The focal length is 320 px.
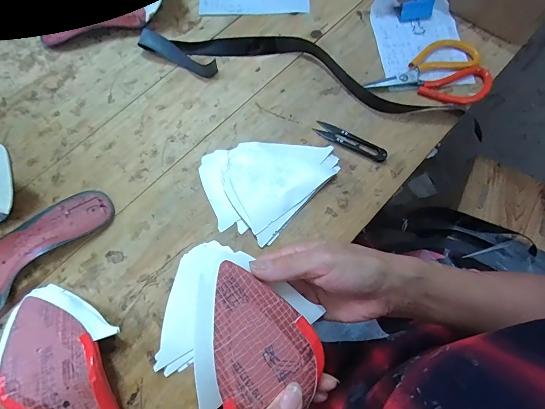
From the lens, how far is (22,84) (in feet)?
1.552

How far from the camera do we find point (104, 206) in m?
0.404

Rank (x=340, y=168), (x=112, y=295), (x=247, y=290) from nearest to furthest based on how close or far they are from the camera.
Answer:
(x=247, y=290), (x=112, y=295), (x=340, y=168)

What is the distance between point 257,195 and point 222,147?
91 millimetres

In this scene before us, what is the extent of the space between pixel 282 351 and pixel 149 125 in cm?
35.4

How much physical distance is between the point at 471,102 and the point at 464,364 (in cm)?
38.7

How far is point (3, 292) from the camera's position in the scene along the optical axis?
367 mm

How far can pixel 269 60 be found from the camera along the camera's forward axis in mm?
485

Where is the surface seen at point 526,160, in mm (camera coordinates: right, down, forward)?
(696, -121, 864)

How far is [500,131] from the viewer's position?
0.871m

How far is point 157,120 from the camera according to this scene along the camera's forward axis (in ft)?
1.482

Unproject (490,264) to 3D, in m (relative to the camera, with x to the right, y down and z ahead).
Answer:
(0.379, 0.103, 0.549)

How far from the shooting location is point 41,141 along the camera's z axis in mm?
442

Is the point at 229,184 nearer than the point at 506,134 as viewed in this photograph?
Yes

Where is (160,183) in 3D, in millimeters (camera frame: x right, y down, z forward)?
(-149, -28, 420)

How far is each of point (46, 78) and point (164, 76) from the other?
0.177m

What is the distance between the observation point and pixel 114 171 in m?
0.426

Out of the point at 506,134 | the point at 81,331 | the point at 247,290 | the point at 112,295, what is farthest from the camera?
the point at 506,134

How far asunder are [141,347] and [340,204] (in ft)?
0.954

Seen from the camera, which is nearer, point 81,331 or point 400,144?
point 81,331

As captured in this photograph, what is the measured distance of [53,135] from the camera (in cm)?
44.6

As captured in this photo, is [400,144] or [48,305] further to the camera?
[400,144]

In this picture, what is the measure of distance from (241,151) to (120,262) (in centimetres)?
20.4
